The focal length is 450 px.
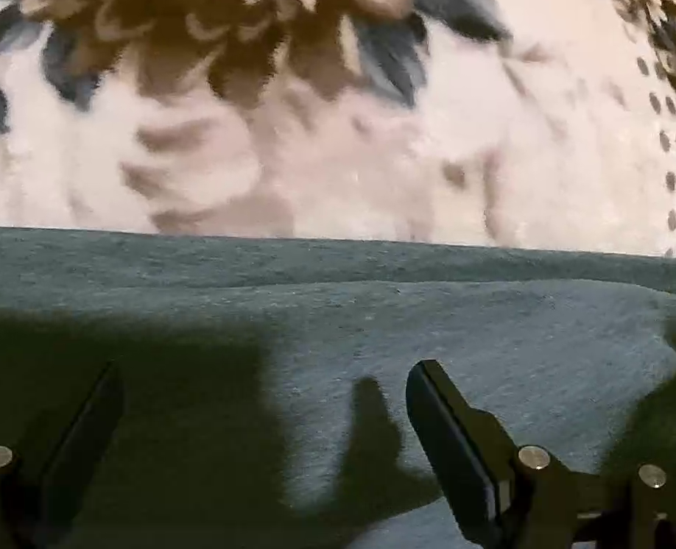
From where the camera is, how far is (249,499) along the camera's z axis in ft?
0.42

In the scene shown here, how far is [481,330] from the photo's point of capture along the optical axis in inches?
5.91

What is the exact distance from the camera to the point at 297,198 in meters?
0.14

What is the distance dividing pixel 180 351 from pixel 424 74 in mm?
130

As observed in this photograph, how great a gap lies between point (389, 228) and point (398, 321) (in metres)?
0.03

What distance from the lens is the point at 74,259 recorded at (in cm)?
12.5

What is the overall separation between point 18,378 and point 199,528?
76mm

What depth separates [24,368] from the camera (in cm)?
11.6

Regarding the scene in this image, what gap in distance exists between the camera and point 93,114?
12.8cm

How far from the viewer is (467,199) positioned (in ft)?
0.52

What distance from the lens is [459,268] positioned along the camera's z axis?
154 millimetres

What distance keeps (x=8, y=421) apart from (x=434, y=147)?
17.6cm

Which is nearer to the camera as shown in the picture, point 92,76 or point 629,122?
point 92,76

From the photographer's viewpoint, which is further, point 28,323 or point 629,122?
point 629,122

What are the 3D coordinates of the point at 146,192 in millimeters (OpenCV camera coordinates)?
(-61, -26, 134)

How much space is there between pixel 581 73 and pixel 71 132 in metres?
0.22

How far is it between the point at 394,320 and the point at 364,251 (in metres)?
0.02

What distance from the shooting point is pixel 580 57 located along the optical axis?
17.5 centimetres

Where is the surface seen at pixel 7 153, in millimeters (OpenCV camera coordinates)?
(-114, -41, 122)

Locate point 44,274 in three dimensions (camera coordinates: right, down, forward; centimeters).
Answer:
(-9.2, 0.2, 12.1)
